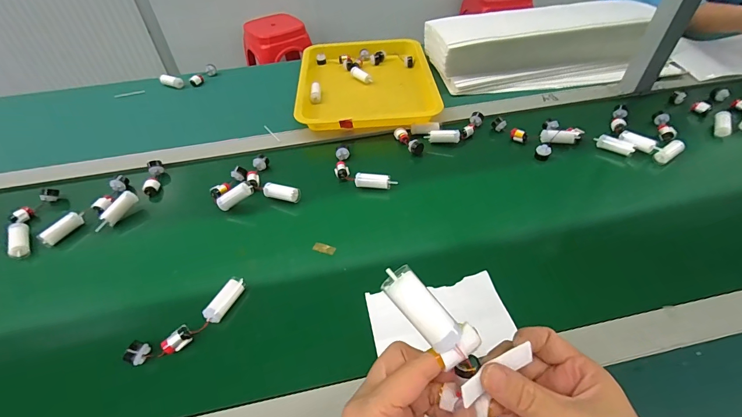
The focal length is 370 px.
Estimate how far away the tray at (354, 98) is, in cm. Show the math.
Edge pixels: (293, 106), (441, 97)
True span ≈ 30.3 cm
Span in the image = √((441 − 293)² + (106 − 97)²) = 148 px
Distance from the camera = focal length × true span ÷ span in the image = 370 × 30.3 ÷ 148 = 75.8 cm
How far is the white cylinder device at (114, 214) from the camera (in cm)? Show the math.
Edge pixels: (134, 193), (96, 232)
True span ≈ 7.8 cm
Span in the image = √((134 − 96)² + (232 − 193)²) = 54 px
Distance from the camera = focal length × true span ÷ span in the image = 370 × 7.8 ÷ 54 = 53.4 cm
